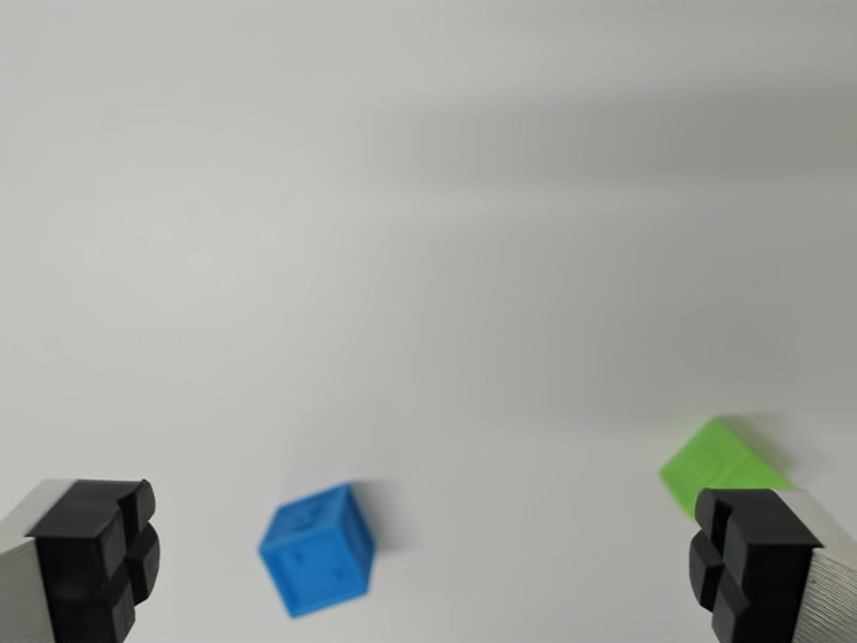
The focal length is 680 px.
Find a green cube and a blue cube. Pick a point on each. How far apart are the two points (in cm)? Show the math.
Green cube: pixel (715, 461), depth ≈ 40.8 cm
Blue cube: pixel (316, 549), depth ≈ 42.5 cm
Offset in the image plane ≈ 24.9 cm
Depth offset = 42.5 - 40.8 = 1.7 cm
Total distance = √(offset in the image plane² + depth offset²) = √(24.9² + 1.7²) = 25.0 cm
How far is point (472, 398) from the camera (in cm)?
44.9
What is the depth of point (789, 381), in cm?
44.2
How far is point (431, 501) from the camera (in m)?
0.467
